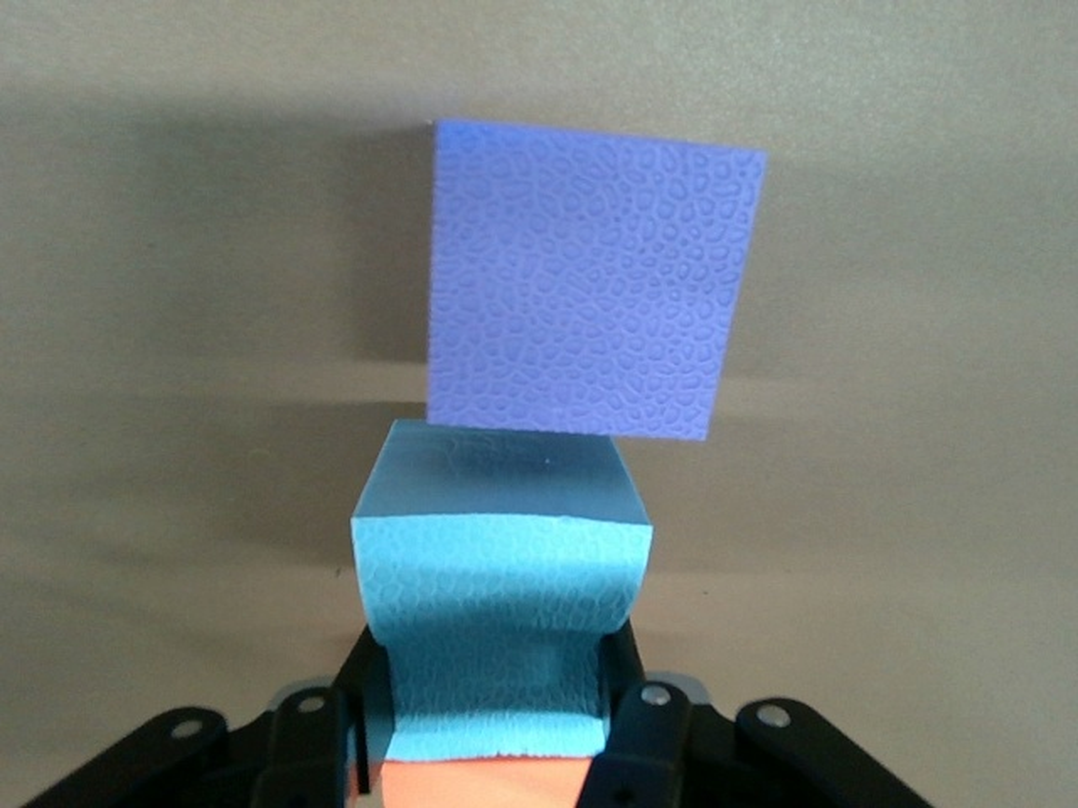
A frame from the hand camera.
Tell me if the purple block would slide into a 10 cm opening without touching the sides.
Yes.
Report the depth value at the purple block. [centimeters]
Somewhere near 12.3 cm.
